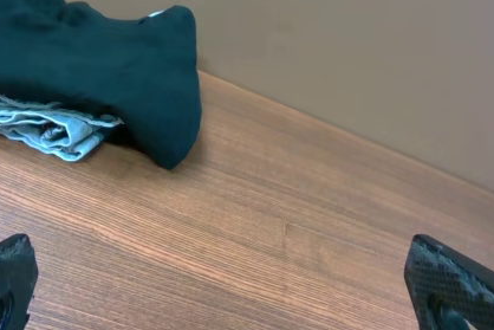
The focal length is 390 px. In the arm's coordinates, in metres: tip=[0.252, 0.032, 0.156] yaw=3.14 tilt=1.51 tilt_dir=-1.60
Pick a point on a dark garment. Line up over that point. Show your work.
Dark garment: at (47, 46)
Going straight down, the gripper lands: below the picture
Error right in the picture ≈ -0.139 m
Error up in the picture ≈ 0.289 m
Picture right, in the arm's axes = (cos(yaw), sin(yaw)) = (cos(3.14), sin(3.14)) = (-1.000, 0.002)
Picture up, in the arm's axes = (-sin(yaw), cos(yaw)) = (-0.002, -1.000)
Move = error right × picture right + error up × picture up = -0.139 × (-1.000, 0.002) + 0.289 × (-0.002, -1.000) = (0.138, -0.289) m
Target = tip + move = (0.252, 0.032) + (0.138, -0.289) = (0.390, -0.257) m
Distance to move = √(0.138² + (-0.289)²) = 0.320 m
Lined up before the move (within 0.02 m)? 0.320 ≥ 0.02, so no
